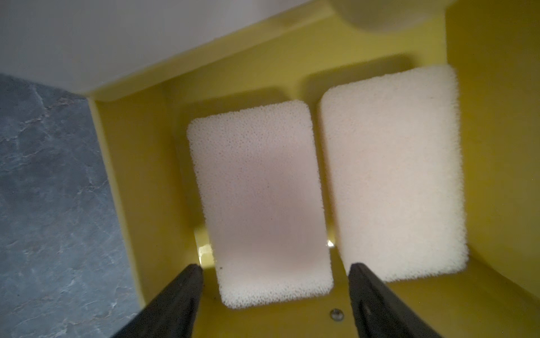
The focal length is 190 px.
- gripper aim correction toward the white sponge @ 391,117 (centimeters): right 7, then up 6
- fingertips to the white sponge @ 391,117 along approach axis (centimeters): 4
